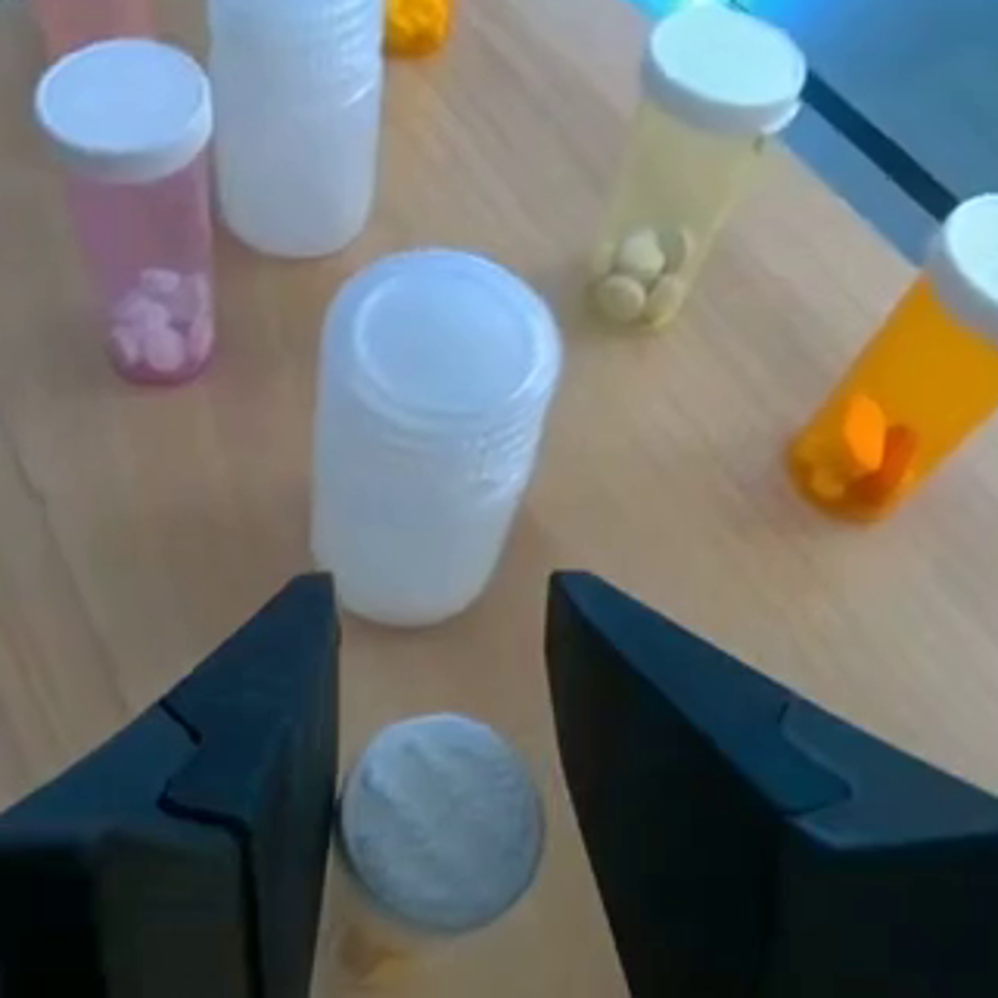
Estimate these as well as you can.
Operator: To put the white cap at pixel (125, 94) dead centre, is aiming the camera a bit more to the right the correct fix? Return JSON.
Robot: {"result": "no"}
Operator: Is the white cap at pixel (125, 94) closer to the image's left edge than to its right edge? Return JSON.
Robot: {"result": "yes"}
